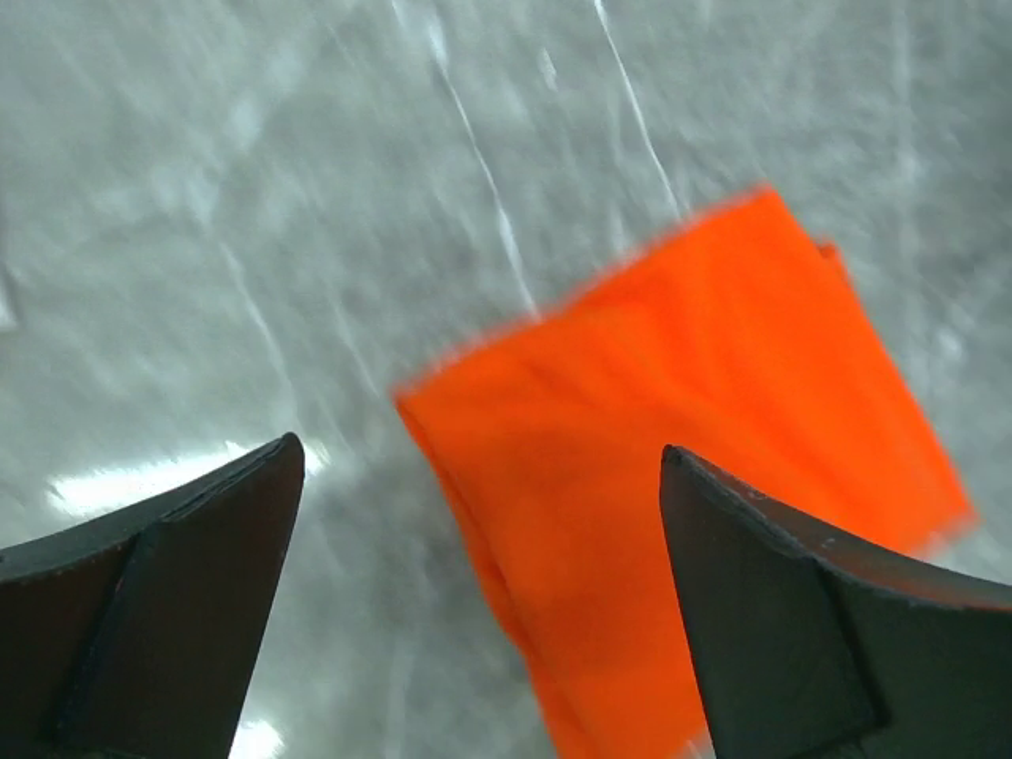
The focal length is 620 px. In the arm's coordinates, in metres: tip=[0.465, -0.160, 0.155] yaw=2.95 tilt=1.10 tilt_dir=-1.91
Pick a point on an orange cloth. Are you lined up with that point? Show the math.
Orange cloth: pixel (732, 348)
Spot straight below the gripper: (405, 481)
Offset right in the picture ≈ 0.160 m
Offset up in the picture ≈ 0.069 m
Picture right, in the arm's axes = (cos(yaw), sin(yaw)) = (cos(2.95), sin(2.95)) = (-0.982, 0.190)
Picture up, in the arm's axes = (-sin(yaw), cos(yaw)) = (-0.190, -0.982)
Move = offset right * picture right + offset up * picture up = 0.160 * (-0.982, 0.190) + 0.069 * (-0.190, -0.982) = (-0.170, -0.037) m
New position = tip + move = (0.465, -0.160) + (-0.170, -0.037) = (0.295, -0.197) m
Distance to move = sqrt((-0.170)^2 + (-0.037)^2) = 0.174 m
Lined up (within 0.02 m)? 0.174 >= 0.02, so no
